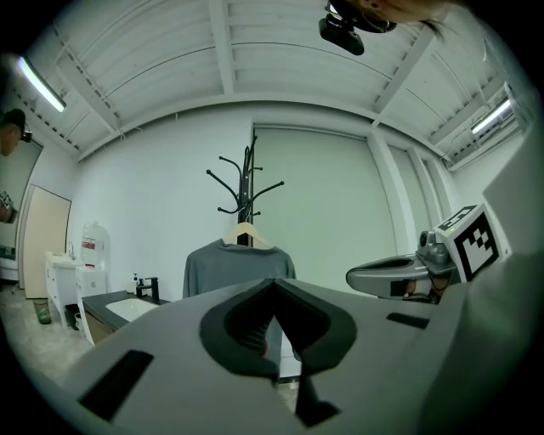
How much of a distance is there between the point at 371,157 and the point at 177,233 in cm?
233.9

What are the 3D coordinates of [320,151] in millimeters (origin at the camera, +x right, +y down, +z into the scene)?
(553, -737, 1324)

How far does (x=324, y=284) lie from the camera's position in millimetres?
983

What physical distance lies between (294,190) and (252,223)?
0.492 m

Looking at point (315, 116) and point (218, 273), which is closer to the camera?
point (218, 273)

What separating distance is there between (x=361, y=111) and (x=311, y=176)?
1214 mm

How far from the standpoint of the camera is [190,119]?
1160mm

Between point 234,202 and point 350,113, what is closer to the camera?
point 234,202

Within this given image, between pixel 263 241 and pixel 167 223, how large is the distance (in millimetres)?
860

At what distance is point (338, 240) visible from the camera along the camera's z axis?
1087 millimetres

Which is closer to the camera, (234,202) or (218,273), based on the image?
(218,273)

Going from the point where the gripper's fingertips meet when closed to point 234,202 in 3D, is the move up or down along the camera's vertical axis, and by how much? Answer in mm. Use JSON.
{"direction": "up", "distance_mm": 154}

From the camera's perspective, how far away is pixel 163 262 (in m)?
0.763

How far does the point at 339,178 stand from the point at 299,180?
457mm

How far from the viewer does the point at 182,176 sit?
97.4 centimetres

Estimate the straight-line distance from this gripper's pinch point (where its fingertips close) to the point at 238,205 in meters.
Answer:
0.543

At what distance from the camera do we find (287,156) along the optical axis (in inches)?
50.02

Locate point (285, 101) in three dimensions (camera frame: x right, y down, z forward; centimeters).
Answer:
(15.8, -142.8, 127.6)

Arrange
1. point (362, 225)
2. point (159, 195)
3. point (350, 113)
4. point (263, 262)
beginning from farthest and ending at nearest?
point (350, 113), point (362, 225), point (159, 195), point (263, 262)

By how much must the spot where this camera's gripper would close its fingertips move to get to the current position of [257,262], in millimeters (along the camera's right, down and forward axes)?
(-66, 133, 386)

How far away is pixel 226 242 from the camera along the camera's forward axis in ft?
1.578

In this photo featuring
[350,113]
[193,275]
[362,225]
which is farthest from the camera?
[350,113]

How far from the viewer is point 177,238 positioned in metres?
0.841

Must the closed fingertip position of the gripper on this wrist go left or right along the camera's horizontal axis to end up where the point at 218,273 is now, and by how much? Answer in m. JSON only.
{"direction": "left", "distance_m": 0.200}

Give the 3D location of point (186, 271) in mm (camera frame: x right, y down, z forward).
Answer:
(-306, 198, 385)

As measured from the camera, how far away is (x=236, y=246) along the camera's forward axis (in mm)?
487

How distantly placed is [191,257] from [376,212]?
5.385 feet
